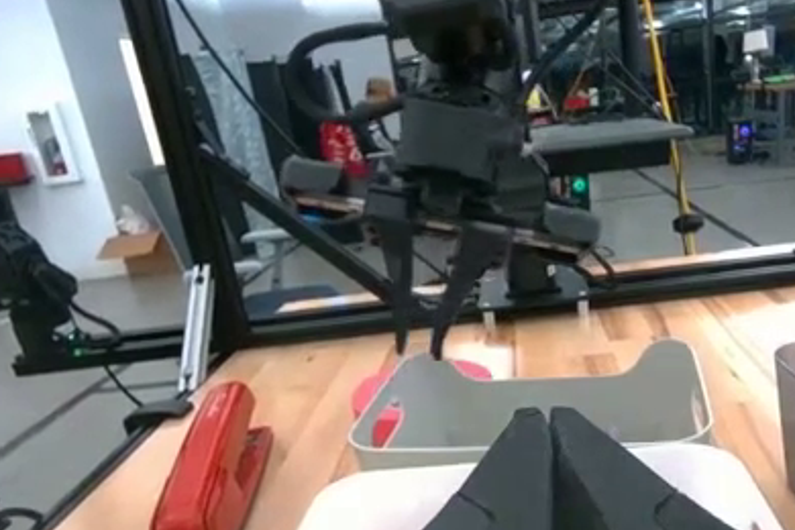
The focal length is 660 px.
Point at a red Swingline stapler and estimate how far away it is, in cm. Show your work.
Location: (208, 494)
Endpoints: (174, 467), (252, 497)
Apparent size = sqrt((252 - 174)^2 + (497 - 467)^2) = 84 px
Real size: about 5.6 cm
Distance = focal length * real size / apparent size = 660 * 5.6 / 84 = 44.0 cm
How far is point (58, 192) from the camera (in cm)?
459.4
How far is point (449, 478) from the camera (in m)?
0.317
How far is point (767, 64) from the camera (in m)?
4.905
